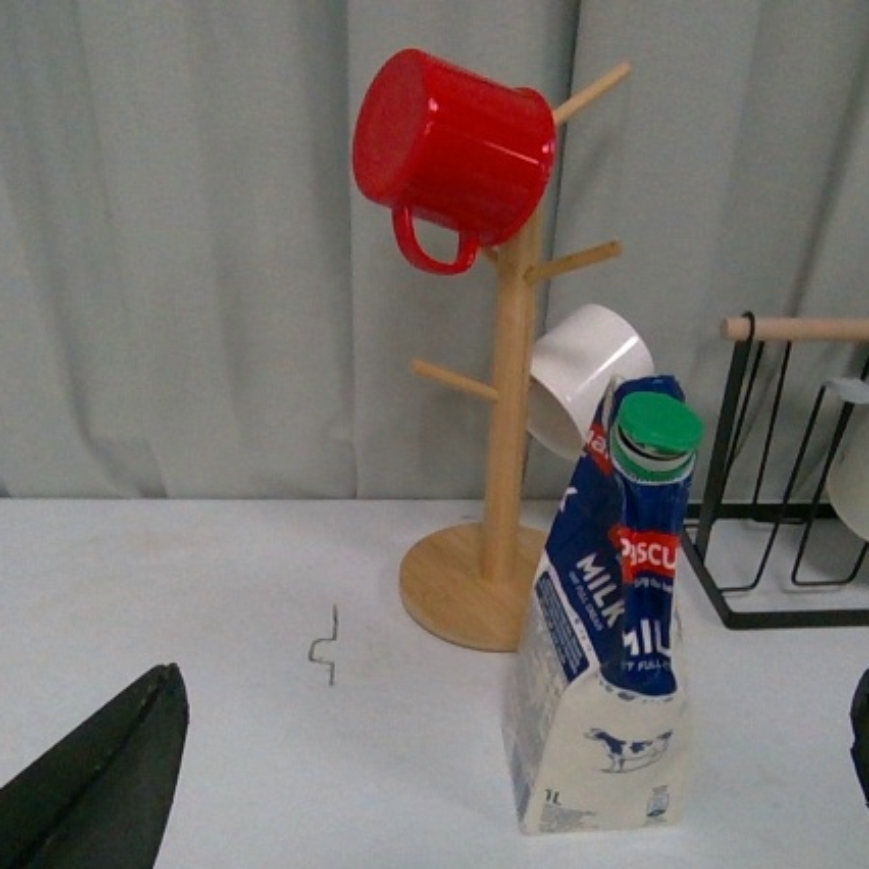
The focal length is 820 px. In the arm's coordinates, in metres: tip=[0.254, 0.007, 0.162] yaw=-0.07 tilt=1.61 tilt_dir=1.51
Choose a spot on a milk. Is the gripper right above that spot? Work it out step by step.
Milk: at (608, 631)
Going straight down, the gripper lands: below the image
Offset right in the image ≈ 0.064 m
Offset up in the image ≈ 0.174 m
Image right, in the arm's axes = (cos(yaw), sin(yaw)) = (cos(-0.07), sin(-0.07)) = (0.998, -0.070)
Image up, in the arm's axes = (-sin(yaw), cos(yaw)) = (0.070, 0.998)
Move = offset right × image right + offset up × image up = 0.064 × (0.998, -0.070) + 0.174 × (0.070, 0.998) = (0.076, 0.169) m
Goal = tip + move = (0.254, 0.007) + (0.076, 0.169) = (0.330, 0.176) m
Distance to move = √(0.076² + 0.169²) = 0.185 m
Lined up (within 0.02 m)? 0.185 ≥ 0.02, so no
